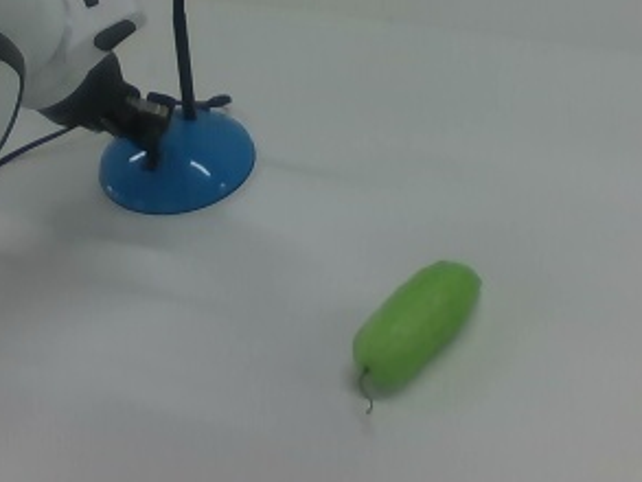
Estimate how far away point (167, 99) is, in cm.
105.6
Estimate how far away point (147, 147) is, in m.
1.14
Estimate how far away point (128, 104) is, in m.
1.05
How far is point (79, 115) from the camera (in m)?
1.01
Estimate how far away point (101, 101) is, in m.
1.02
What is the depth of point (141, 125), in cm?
110.3
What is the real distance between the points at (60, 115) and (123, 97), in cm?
5.5
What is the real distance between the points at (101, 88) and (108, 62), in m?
0.02
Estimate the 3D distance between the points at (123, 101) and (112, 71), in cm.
3.0
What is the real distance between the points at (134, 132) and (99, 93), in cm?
9.7
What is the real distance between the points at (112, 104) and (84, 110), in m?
0.03
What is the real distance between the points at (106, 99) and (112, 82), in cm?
1.4
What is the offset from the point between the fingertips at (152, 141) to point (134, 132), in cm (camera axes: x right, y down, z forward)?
-1.1, -1.1, -5.7
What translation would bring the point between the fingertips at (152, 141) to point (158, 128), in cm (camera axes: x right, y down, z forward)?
1.1, -1.6, -10.2
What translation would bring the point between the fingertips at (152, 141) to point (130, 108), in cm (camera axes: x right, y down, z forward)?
-1.0, -3.2, -11.3
